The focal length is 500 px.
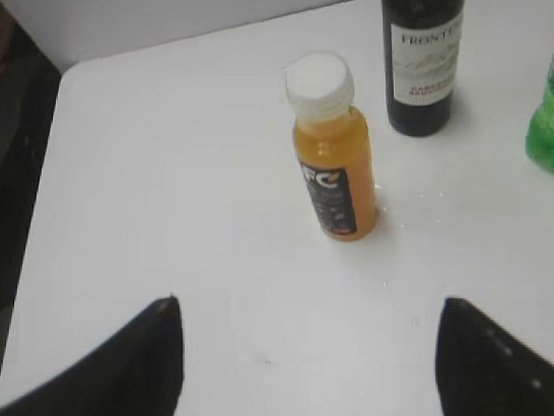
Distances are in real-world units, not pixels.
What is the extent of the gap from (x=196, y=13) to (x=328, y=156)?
352mm

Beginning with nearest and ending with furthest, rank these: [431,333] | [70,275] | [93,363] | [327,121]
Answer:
[93,363]
[327,121]
[431,333]
[70,275]

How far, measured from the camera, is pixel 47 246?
1.630 feet

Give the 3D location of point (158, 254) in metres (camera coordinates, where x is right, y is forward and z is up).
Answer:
(-0.109, 0.467, -0.043)

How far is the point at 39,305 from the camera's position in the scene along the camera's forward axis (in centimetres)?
46.5

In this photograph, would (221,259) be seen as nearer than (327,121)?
No

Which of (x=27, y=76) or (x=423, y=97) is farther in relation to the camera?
(x=27, y=76)

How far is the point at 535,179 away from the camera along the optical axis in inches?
16.71

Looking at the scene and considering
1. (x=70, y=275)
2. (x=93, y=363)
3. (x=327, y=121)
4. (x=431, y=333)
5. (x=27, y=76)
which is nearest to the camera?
(x=93, y=363)

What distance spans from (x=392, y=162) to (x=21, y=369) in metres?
0.371

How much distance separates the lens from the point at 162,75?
1.926 ft

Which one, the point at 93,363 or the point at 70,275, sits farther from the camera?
the point at 70,275

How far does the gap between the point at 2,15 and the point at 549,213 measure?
2.211 ft

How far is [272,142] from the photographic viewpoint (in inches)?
19.91

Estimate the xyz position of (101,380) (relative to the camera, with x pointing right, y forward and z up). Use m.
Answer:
(-0.028, 0.083, -0.028)

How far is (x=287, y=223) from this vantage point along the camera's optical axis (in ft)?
1.491

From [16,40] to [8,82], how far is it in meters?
0.066

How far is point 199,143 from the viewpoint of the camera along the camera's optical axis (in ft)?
1.721

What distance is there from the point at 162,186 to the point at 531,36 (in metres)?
0.406

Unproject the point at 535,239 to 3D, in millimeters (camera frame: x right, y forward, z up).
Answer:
(209, 398, -26)

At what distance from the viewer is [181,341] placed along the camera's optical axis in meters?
0.121

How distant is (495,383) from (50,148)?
1.851 ft

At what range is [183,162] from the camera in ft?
1.692
